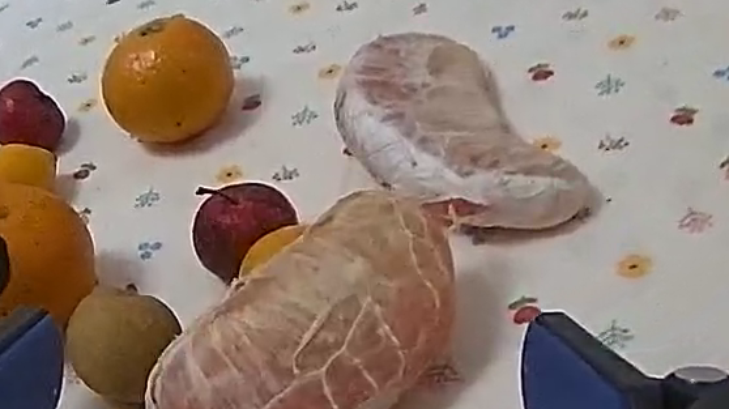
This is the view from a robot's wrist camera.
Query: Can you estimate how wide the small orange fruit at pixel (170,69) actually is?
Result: about 4.0 centimeters
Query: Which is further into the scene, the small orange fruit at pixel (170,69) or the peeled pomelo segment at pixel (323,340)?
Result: the small orange fruit
